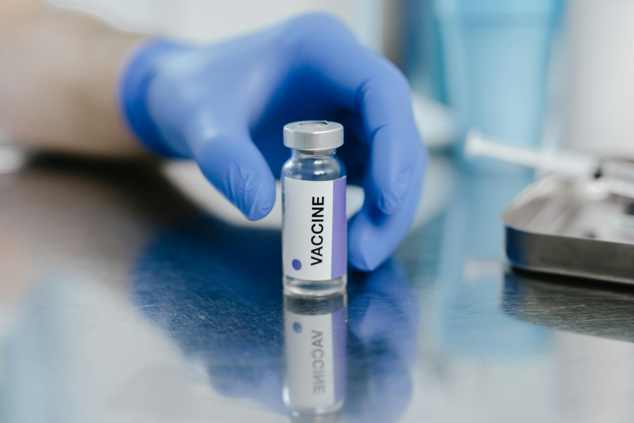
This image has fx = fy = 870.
Is it the vaccine vial at (314,210) or the silver metal cap at (313,135) that's larger? Return JSON.
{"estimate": "vaccine vial"}
The vaccine vial at (314,210) and the silver metal cap at (313,135): distance? Measure in millimeters. Return JSON.
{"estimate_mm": 27}
the blue nitrile glove how wide
Measure in millimeters. Return JSON.
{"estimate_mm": 88}
will need to grip the vaccine vial at (314,210), how wide is it
Measure in millimeters. Return JSON.
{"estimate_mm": 22}
